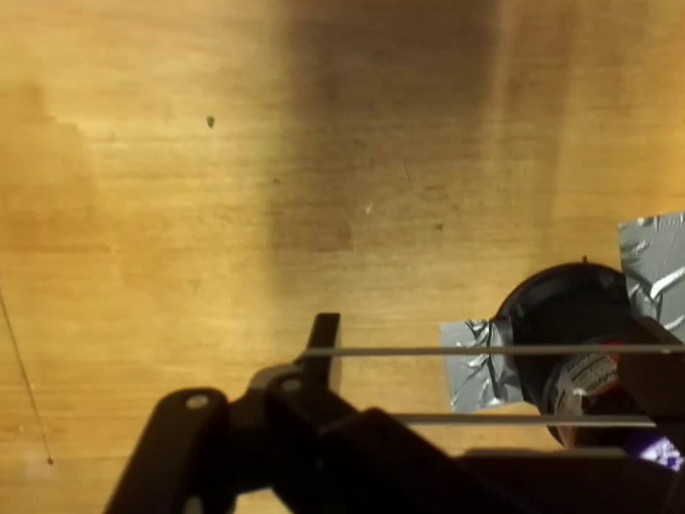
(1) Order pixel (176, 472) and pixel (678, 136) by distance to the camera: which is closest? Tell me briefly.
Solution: pixel (176, 472)
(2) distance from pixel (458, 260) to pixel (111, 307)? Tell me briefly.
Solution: roughly 0.223 m
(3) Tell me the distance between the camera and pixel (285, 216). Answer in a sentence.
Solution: It's about 0.321 m away.
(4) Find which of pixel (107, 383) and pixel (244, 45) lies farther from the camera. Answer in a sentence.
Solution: Pixel (107, 383) is further away.
